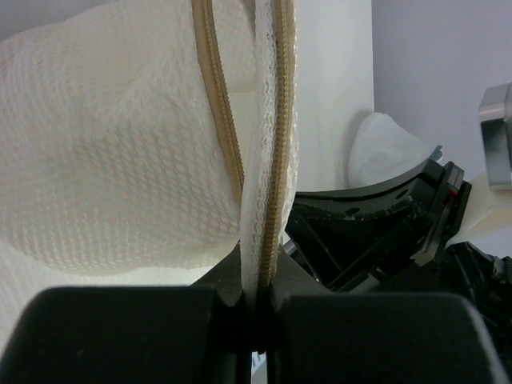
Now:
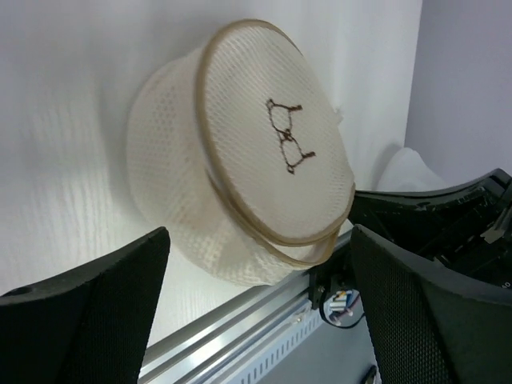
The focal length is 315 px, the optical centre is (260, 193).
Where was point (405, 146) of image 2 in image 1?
[375, 110]
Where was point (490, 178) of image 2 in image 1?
[419, 177]
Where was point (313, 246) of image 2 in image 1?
moved
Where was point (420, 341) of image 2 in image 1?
on the gripper
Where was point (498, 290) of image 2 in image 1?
on the gripper
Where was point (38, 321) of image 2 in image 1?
on the gripper
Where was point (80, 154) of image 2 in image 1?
out of view
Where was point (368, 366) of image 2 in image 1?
hidden
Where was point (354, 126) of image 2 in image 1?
[311, 106]
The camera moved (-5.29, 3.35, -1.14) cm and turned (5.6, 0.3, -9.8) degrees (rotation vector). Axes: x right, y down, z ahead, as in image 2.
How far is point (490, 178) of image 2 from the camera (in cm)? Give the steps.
In image 1: (419, 177)
Lens distortion: small
With the camera's turn undone = (419, 177) rotated by (-5.6, -0.3, 9.8) degrees = (415, 235)
Shift in x = 415 - 490 = -75 px
Pixels from centre = 415 - 260 = 155 px
Depth = (focal length * move right - pixels from centre * move ahead) / shift = (315 * (-5.29) - 155 * (-1.14)) / (-75) = (-1666.35 - (-176.7)) / (-75) = -1489.65 / (-75) = 19.9 cm
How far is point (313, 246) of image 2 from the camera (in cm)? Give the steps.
In image 1: it moved, so can't triangulate
Depth by eye ~ 22.6 cm
